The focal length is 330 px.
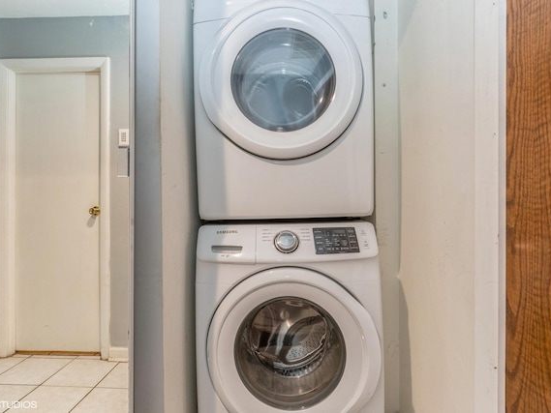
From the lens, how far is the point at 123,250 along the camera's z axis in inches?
77.3

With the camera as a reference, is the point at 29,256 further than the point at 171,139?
Yes

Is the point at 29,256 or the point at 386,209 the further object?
the point at 29,256

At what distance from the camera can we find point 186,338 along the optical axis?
1.09 m

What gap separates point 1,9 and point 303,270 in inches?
95.0

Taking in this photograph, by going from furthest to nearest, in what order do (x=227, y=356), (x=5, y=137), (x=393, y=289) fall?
(x=5, y=137)
(x=393, y=289)
(x=227, y=356)

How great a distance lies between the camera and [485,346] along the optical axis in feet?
2.50

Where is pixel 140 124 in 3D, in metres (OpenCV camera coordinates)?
(-0.35, -0.21, 0.85)

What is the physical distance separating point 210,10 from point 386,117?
0.77m

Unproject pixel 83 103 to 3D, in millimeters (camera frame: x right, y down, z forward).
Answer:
(-1159, -626, 1957)

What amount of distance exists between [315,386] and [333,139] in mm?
809

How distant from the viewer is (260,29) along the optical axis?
3.63 feet

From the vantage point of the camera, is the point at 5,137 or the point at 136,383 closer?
the point at 136,383

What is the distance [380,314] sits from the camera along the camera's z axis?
1.04 metres

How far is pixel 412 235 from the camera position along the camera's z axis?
1.18 meters

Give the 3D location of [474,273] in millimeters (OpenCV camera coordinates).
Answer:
(474, 160, 799)

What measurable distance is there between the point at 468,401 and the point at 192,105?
48.5 inches

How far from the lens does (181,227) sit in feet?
3.48

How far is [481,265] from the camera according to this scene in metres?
0.77

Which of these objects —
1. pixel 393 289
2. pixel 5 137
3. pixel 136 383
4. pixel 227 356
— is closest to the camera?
pixel 136 383

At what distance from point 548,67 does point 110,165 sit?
78.8 inches

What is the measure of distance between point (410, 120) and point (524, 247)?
0.66m

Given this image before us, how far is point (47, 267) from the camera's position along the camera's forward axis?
6.47 ft
